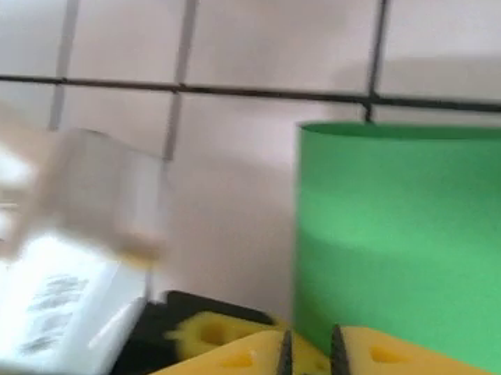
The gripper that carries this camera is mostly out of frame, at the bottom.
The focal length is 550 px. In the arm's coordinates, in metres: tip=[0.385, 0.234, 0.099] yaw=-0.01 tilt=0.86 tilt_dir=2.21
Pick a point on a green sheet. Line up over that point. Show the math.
Green sheet: pixel (458, 240)
Where the gripper would land: (473, 313)
Offset right in the image ≈ 0.000 m
Offset up in the image ≈ 0.021 m
Image right, in the arm's axes = (cos(yaw), sin(yaw)) = (cos(-0.01), sin(-0.01)) = (1.000, -0.010)
Image up, in the arm's axes = (-sin(yaw), cos(yaw)) = (0.010, 1.000)
Move = offset right × image right + offset up × image up = 0.000 × (1.000, -0.010) + 0.021 × (0.010, 1.000) = (0.000, 0.021) m
Goal = tip + move = (0.385, 0.234) + (0.000, 0.021) = (0.385, 0.255) m
Length of the move = √(0.000² + 0.021²) = 0.021 m
Lined up already (within 0.02 m)? 0.021 ≥ 0.02, so no
